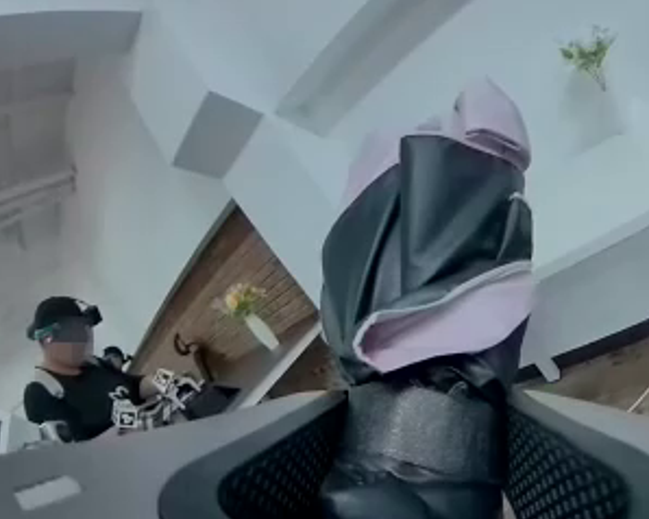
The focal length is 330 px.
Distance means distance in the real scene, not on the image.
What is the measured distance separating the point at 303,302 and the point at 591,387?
137.5 centimetres

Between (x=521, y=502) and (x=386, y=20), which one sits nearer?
(x=521, y=502)

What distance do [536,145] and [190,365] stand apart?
315.3 cm

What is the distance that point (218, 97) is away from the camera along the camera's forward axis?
3.397ft

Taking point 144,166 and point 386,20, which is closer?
point 386,20

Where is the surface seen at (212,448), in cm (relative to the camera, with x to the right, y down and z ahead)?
(-3.0, 4.6, 7.9)

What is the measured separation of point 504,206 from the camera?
0.333ft

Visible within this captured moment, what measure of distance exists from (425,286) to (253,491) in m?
0.075

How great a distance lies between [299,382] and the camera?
215.5cm

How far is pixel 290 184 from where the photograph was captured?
1173 mm

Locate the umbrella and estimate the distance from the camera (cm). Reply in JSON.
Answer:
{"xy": [430, 238], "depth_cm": 10.3}

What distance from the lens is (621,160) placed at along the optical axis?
47.4 centimetres

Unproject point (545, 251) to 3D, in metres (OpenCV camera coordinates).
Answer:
(0.350, -0.008, 0.446)

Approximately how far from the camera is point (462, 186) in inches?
4.09

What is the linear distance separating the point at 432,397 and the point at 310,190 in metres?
1.078

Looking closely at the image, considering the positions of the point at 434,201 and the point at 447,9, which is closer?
the point at 434,201

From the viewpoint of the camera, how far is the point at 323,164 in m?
1.174

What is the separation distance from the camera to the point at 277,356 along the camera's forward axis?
1.570 m
